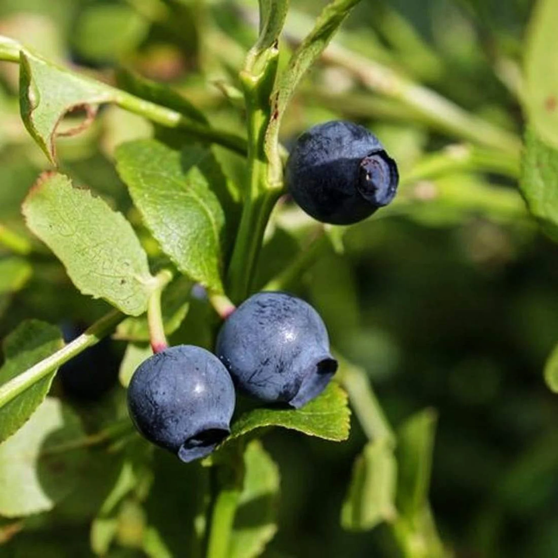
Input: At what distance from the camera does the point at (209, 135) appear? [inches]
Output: ~5.7 in
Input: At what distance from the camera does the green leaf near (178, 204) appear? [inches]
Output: ~5.5 in
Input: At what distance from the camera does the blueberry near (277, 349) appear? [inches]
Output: ~5.0 in
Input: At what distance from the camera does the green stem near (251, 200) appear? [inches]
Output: ~5.3 in
